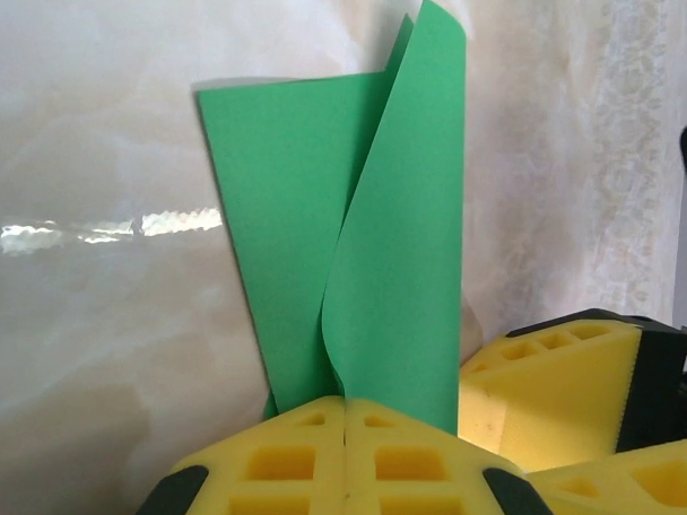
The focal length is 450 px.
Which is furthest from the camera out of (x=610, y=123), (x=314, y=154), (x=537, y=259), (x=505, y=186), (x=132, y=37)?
(x=610, y=123)

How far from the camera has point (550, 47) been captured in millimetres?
174

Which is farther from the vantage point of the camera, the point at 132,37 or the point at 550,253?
the point at 550,253

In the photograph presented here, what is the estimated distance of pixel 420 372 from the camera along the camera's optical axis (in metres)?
0.110

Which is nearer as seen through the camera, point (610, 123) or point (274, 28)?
point (274, 28)

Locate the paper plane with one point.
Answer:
(383, 265)

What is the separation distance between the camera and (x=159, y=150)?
0.067 metres

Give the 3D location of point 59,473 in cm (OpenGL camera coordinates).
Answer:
(-3.9, -3.0, -6.1)

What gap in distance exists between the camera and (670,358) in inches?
4.76

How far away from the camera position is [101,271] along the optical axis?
62 mm

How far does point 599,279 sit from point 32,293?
0.899 feet

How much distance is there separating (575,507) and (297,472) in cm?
4.2

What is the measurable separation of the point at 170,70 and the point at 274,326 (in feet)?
0.152

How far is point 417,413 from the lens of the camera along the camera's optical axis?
0.360 ft

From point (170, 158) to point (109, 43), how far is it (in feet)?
0.056

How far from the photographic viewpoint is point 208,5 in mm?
70

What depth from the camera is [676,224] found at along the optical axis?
466 millimetres

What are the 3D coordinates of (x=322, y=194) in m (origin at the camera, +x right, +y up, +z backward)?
(-0.004, 0.012, -0.088)
